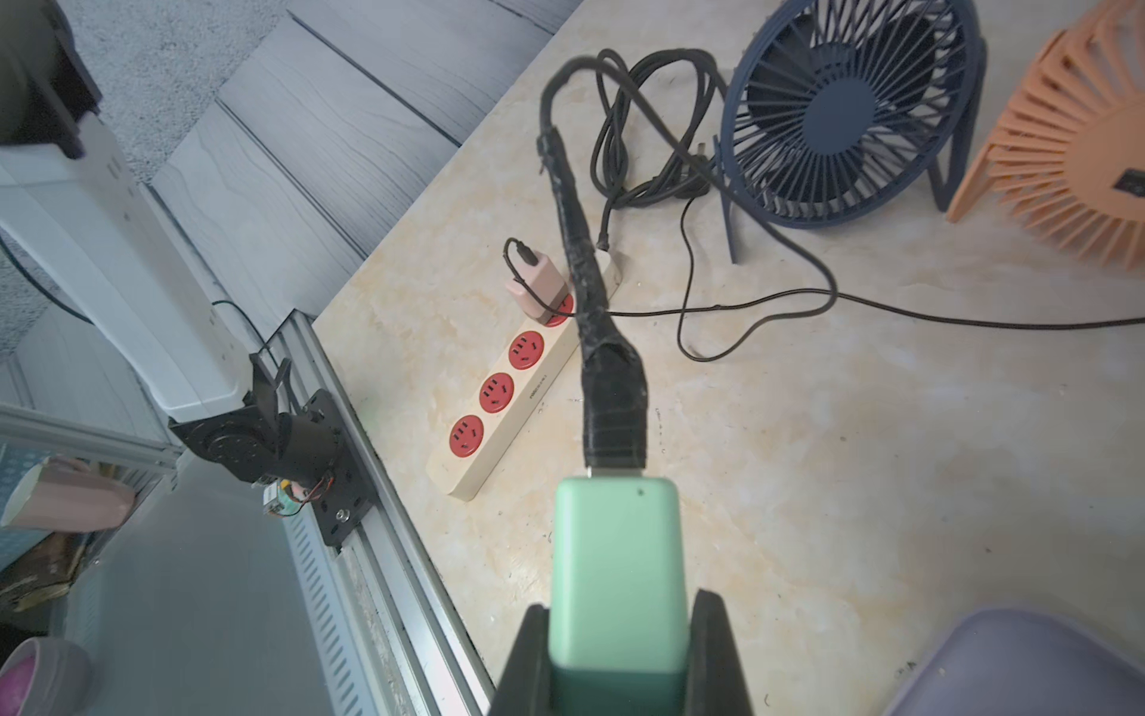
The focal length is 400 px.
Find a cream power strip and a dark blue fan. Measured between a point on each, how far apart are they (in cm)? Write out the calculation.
Cream power strip: pixel (495, 411), depth: about 35.5 cm
Dark blue fan: pixel (856, 83), depth: about 23.9 cm
Gap across the image: about 30.3 cm
Depth gap = 35.5 - 23.9 = 11.6 cm
Total distance = sqrt(gap across the image^2 + depth gap^2) = sqrt(30.3^2 + 11.6^2) = 32.4 cm
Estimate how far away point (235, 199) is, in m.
0.63
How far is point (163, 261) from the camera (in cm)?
28.4
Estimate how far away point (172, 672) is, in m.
0.46
